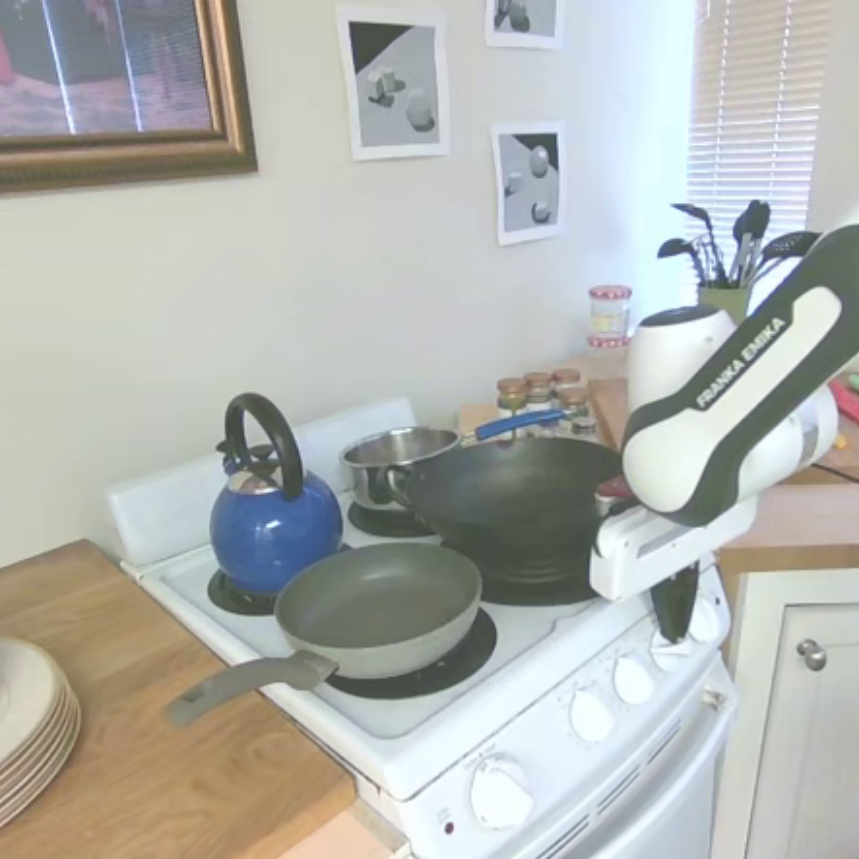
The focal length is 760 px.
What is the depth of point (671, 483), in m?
0.547
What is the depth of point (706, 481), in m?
0.532
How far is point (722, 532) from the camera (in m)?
0.757
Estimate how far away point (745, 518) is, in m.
0.770
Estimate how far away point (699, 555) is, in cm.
74.9
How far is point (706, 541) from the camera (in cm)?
74.8
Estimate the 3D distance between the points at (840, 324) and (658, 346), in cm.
20.6
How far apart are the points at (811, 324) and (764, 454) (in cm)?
12.8
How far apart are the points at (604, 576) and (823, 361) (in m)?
0.310
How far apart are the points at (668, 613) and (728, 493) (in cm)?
27.6
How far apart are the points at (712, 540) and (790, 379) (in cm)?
32.1
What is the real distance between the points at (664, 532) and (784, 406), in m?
0.257
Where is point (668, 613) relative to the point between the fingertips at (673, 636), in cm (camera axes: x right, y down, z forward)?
-1.5, -3.0, -2.7
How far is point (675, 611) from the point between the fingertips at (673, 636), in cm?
4.7
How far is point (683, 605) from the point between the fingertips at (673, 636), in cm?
4.7
